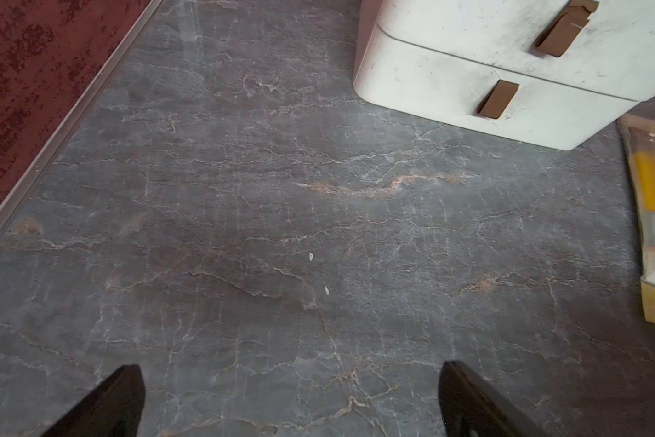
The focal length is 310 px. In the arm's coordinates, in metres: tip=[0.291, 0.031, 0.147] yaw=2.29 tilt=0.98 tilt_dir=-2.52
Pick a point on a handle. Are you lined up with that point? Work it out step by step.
Handle: at (553, 42)
Spot straight below the gripper: (265, 382)
Offset right in the picture ≈ 0.214 m
Offset up in the picture ≈ 0.220 m
Picture right, in the arm's axes = (cos(yaw), sin(yaw)) = (cos(2.29), sin(2.29)) = (-0.659, 0.752)
Picture up, in the arm's axes = (-sin(yaw), cos(yaw)) = (-0.752, -0.659)
Move = offset right × picture right + offset up × picture up = 0.214 × (-0.659, 0.752) + 0.220 × (-0.752, -0.659) = (-0.306, 0.016) m
Target = tip + move = (0.291, 0.031) + (-0.306, 0.016) = (-0.015, 0.047) m
Distance to move = √((-0.306)² + 0.016²) = 0.306 m
Lined up (within 0.02 m)? 0.306 ≥ 0.02, so no
